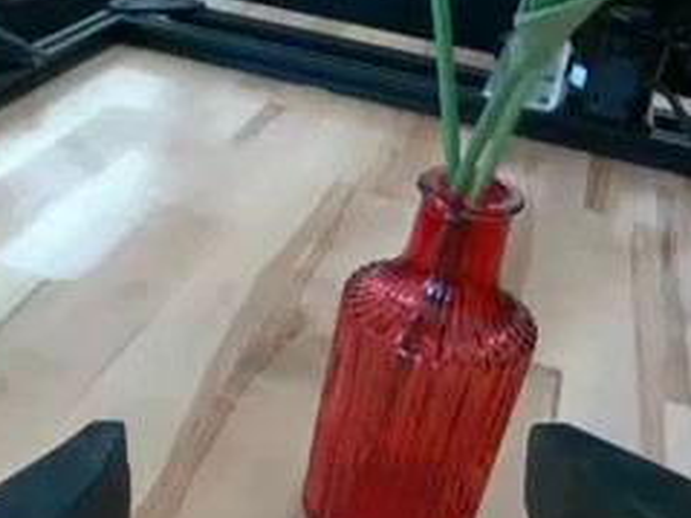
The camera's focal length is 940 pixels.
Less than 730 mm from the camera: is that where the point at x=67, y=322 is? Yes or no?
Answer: Yes
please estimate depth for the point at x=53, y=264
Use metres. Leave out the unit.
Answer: 0.431
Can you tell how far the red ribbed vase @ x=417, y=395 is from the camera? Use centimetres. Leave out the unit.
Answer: 26.9
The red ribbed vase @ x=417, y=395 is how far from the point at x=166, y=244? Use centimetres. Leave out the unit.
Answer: 23.0
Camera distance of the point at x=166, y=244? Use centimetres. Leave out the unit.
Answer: 46.6
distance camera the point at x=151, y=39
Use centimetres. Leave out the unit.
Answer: 71.7
